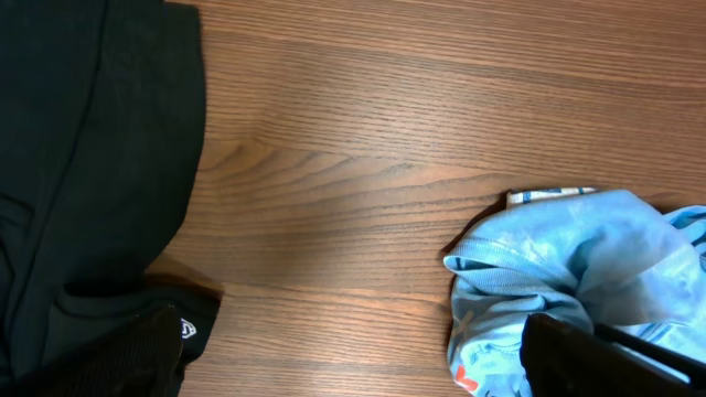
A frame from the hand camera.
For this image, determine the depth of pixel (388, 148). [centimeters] 31.4 cm.
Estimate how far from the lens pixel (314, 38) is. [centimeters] 29.8 cm.
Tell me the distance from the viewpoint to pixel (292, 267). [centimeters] 32.1 cm.
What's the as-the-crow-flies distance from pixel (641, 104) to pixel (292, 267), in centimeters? 35.2 cm.
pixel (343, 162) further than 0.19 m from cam Yes.
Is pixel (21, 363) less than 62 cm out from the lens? Yes.
